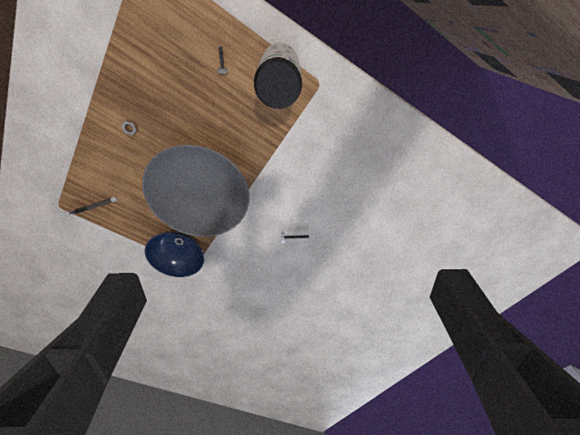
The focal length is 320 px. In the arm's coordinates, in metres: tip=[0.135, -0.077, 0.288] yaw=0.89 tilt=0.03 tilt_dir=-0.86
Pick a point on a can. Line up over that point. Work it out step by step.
Can: at (278, 77)
Where the gripper would land: (287, 86)
Offset right in the picture ≈ -0.010 m
Offset up in the picture ≈ 0.009 m
Picture right, in the arm's axes = (cos(yaw), sin(yaw)) = (cos(0.89), sin(0.89)) = (0.629, 0.777)
Picture up, in the arm's axes = (-sin(yaw), cos(yaw)) = (-0.777, 0.629)
Move = offset right * picture right + offset up * picture up = -0.010 * (0.629, 0.777) + 0.009 * (-0.777, 0.629) = (-0.013, -0.002) m
Target = tip + move = (0.135, -0.077) + (-0.013, -0.002) = (0.122, -0.079) m
Length of the move = sqrt((-0.013)^2 + (-0.002)^2) = 0.013 m
Lined up before the move (within 0.02 m)? 0.013 < 0.02, so yes
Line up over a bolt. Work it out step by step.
Bolt: at (221, 60)
Where the gripper would land: (287, 86)
Offset right in the picture ≈ -0.092 m
Offset up in the picture ≈ 0.007 m
Picture right, in the arm's axes = (cos(yaw), sin(yaw)) = (cos(0.89), sin(0.89)) = (0.629, 0.777)
Picture up, in the arm's axes = (-sin(yaw), cos(yaw)) = (-0.777, 0.629)
Move = offset right * picture right + offset up * picture up = -0.092 * (0.629, 0.777) + 0.007 * (-0.777, 0.629) = (-0.063, -0.067) m
Target = tip + move = (0.135, -0.077) + (-0.063, -0.067) = (0.072, -0.144) m
Length of the move = sqrt((-0.063)^2 + (-0.067)^2) = 0.092 m
Lined up before the move (within 0.02 m)? 0.092 >= 0.02, so no
